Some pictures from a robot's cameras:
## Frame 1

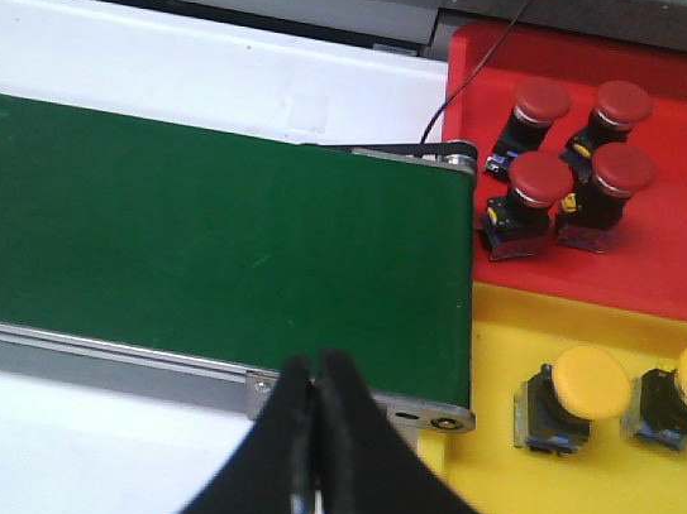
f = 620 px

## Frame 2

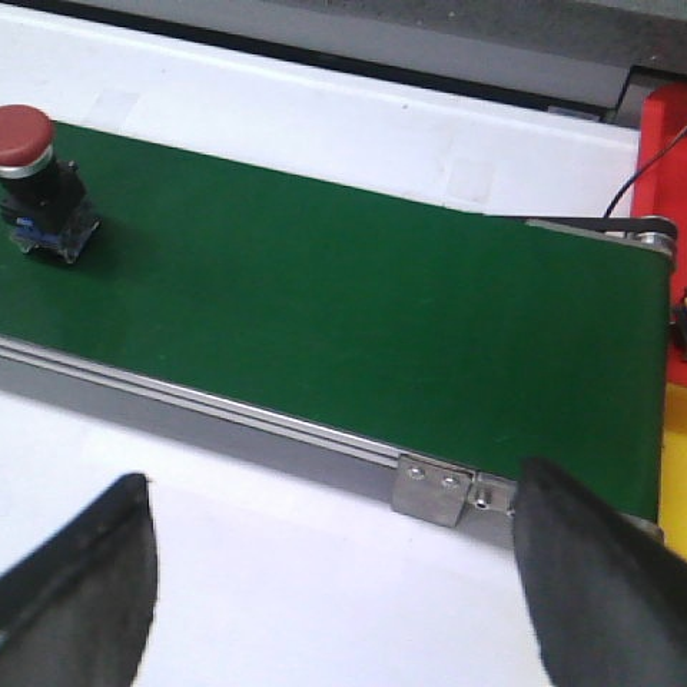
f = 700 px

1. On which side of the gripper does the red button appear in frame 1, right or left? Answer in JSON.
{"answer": "right"}
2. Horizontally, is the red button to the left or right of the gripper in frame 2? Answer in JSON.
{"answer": "left"}
